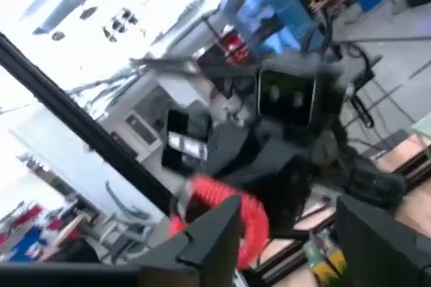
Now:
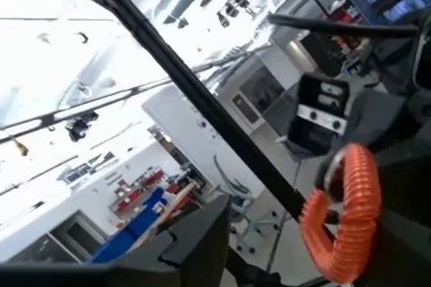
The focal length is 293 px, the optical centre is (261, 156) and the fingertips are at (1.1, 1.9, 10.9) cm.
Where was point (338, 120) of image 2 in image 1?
[203, 148]
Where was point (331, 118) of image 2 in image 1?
[198, 146]
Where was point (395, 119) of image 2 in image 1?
[244, 146]
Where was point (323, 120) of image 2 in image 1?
[191, 148]
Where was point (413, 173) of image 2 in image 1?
[257, 189]
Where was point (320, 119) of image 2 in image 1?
[188, 147]
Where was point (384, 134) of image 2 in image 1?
[235, 158]
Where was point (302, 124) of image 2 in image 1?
[172, 152]
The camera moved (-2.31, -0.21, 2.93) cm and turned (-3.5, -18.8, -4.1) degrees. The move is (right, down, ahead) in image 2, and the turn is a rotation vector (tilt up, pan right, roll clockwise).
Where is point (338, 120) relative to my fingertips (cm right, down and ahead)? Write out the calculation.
Same point in image 1: (203, 148)
Lens distortion: small
Corrected for the turn = (203, 148) rotated by (3.5, 18.8, 4.1) degrees = (301, 129)
Disparity in x = 301 − 338 = -37 px
Pixels from centre = 301 − 261 = 40 px
Depth = (focal length × move right − pixels from centre × move ahead) / disparity = (293 × (-2.31) − 40 × 2.93) / (-37) = (-676.83 − 117.2) / (-37) = -794.03 / (-37) = 21.5 cm
Right of the camera = (x − centre x) × depth / focal length = (338 − 261) × 21.5 / 293 = 5.7 cm
Down from the camera = (y − centre y) × depth / focal length = (120 − 156) × 21.5 / 293 = -2.6 cm
Offset = (right, down, depth) − fingertips = (5.7, -2.6, 21.5) − (1.1, 1.9, 10.9) = (4.6, -4.5, 10.6) cm
Would the fingertips close on that exact spot? no
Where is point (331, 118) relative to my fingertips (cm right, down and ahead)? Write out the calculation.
Same point in image 1: (198, 146)
Lens distortion: small
Corrected for the turn = (198, 146) rotated by (3.5, 18.8, 4.1) degrees = (297, 127)
Disparity in x = 297 − 331 = -34 px
Pixels from centre = 297 − 261 = 36 px
Depth = (focal length × move right − pixels from centre × move ahead) / disparity = (293 × (-2.31) − 36 × 2.93) / (-34) = (-676.83 − 105.48) / (-34) = -782.31 / (-34) = 23.0 cm
Right of the camera = (x − centre x) × depth / focal length = (331 − 261) × 23.0 / 293 = 5.5 cm
Down from the camera = (y − centre y) × depth / focal length = (118 − 156) × 23.0 / 293 = -3.0 cm
Offset = (right, down, depth) − fingertips = (5.5, -3.0, 23.0) − (1.1, 1.9, 10.9) = (4.4, -4.9, 12.1) cm
Would the fingertips close on that exact spot? no
